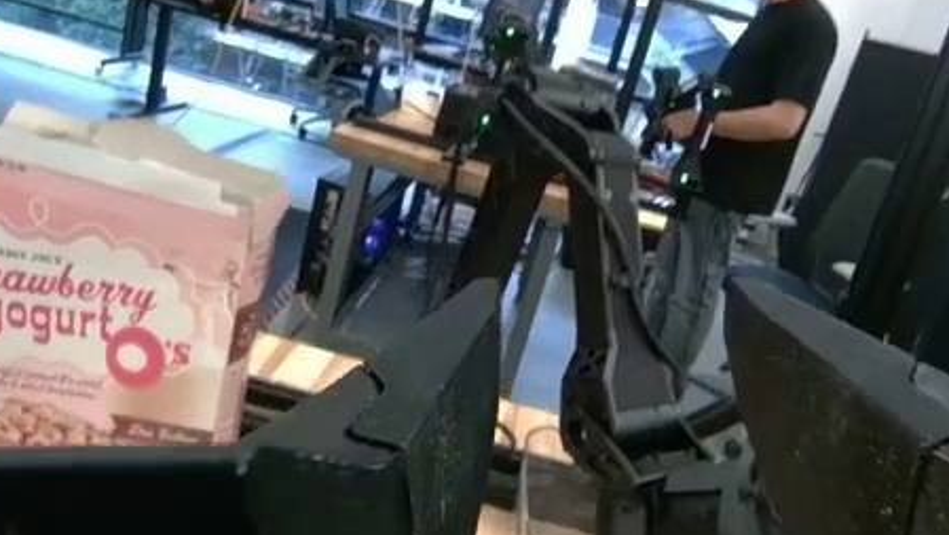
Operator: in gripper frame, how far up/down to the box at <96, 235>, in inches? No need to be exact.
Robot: You'd move 4 inches down.
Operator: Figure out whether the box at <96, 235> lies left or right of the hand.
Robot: Left, that's it.
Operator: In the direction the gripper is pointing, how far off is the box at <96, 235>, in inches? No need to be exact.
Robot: Estimated 11 inches.
